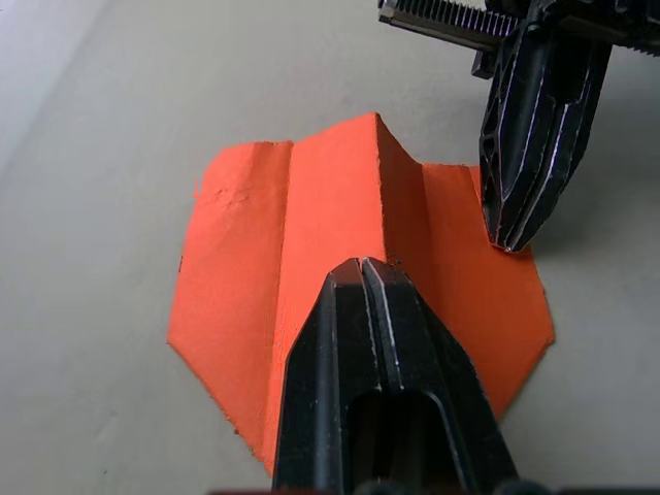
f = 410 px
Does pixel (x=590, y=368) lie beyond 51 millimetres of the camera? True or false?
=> True.
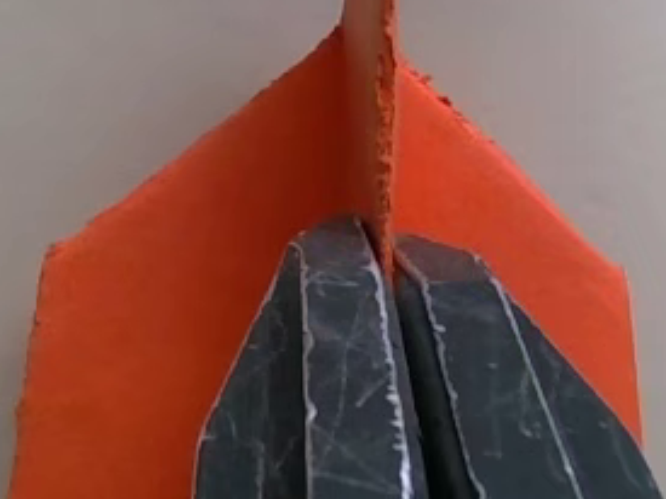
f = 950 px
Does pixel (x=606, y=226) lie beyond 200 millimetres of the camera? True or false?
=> False.
